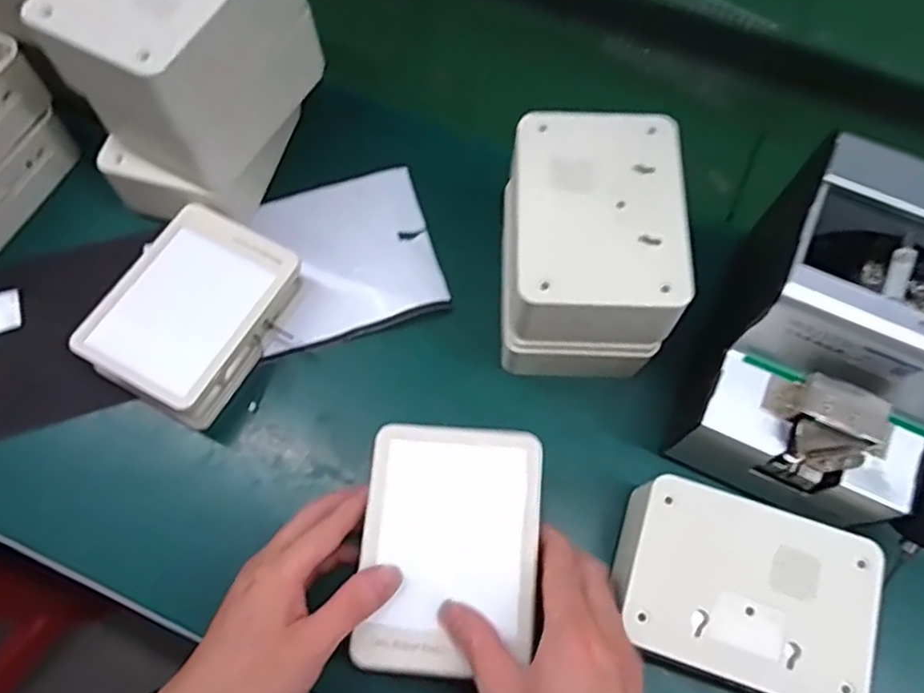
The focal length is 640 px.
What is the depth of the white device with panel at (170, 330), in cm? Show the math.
Endpoints: (253, 231), (133, 395)
Real size ≈ 14.8 cm
Apparent size = √((253 - 133)² + (395 - 231)²) = 203 px
Depth = focal length · real size / apparent size = 640 · 14.8 / 203 = 46.7 cm
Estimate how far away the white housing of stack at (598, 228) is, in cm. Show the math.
Endpoints: (598, 113), (598, 344)
Real size ≈ 14.9 cm
Apparent size = 344 - 113 = 231 px
Depth = focal length · real size / apparent size = 640 · 14.9 / 231 = 41.3 cm
